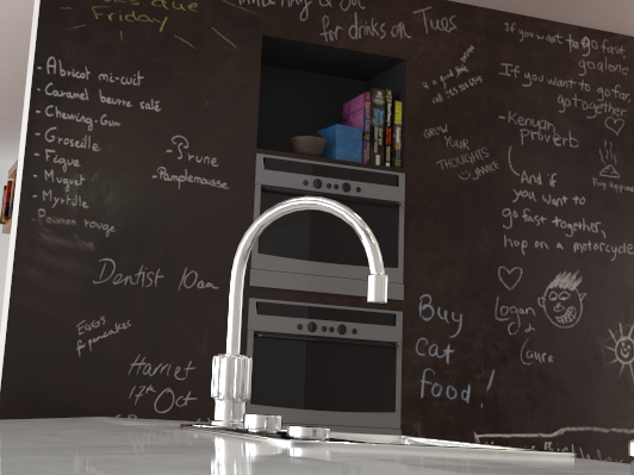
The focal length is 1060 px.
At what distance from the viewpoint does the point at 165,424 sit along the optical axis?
6.64 ft

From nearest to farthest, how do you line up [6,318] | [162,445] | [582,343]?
[162,445], [6,318], [582,343]

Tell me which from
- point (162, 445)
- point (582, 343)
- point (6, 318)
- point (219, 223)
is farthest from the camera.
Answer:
point (582, 343)

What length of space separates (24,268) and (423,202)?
58.1 inches

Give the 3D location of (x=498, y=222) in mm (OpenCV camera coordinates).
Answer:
(678, -62, 4052)

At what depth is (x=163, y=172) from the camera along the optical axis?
3.53 meters

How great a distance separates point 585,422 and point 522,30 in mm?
1514

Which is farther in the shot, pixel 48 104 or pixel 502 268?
pixel 502 268

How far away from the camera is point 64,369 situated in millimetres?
3319

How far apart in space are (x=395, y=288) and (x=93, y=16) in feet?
4.68

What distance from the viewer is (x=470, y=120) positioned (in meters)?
4.06

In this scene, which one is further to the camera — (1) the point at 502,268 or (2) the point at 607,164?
(2) the point at 607,164

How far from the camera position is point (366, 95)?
12.9ft

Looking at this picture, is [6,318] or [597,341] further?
[597,341]

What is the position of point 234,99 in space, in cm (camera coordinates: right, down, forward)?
(-29, -48, 367)

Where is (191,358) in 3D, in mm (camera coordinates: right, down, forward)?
(-414, 399, 3494)

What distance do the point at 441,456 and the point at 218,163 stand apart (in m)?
2.38

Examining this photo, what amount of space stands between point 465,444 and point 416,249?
2096 millimetres

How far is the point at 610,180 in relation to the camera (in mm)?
4291

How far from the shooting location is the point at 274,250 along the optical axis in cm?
366

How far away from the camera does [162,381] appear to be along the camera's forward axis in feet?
11.3

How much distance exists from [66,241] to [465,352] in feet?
4.93

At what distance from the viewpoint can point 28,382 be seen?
10.7 feet
